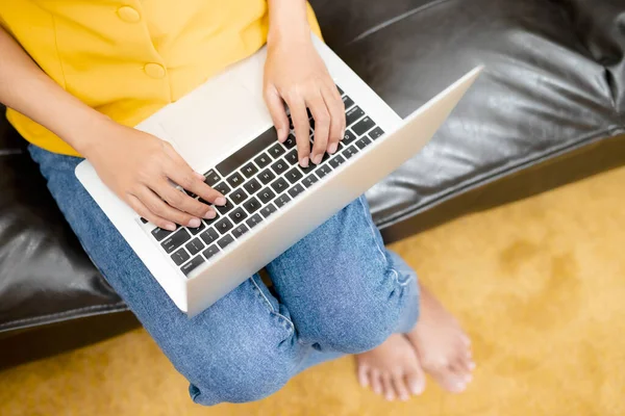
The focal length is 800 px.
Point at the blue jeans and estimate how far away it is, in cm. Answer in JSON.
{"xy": [251, 317], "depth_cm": 91.6}
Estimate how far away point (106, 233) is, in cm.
90.6
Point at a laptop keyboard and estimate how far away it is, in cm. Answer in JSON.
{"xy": [259, 188], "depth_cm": 83.7}
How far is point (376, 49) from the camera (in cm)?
101.8
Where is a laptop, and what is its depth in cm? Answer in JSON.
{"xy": [264, 174], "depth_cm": 84.2}
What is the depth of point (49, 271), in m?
0.98
